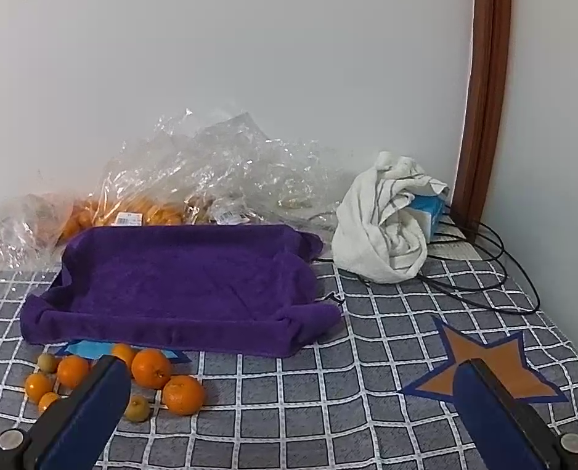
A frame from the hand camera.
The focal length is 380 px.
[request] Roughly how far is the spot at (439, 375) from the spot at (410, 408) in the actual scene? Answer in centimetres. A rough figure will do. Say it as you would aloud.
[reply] Six centimetres.
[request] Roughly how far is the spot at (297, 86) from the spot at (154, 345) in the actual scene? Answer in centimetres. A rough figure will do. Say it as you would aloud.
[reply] Forty-eight centimetres.
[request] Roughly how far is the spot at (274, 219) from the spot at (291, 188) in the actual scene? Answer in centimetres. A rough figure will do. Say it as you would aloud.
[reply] Seven centimetres.
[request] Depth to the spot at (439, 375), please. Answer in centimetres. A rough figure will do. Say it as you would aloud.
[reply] Thirty-six centimetres.
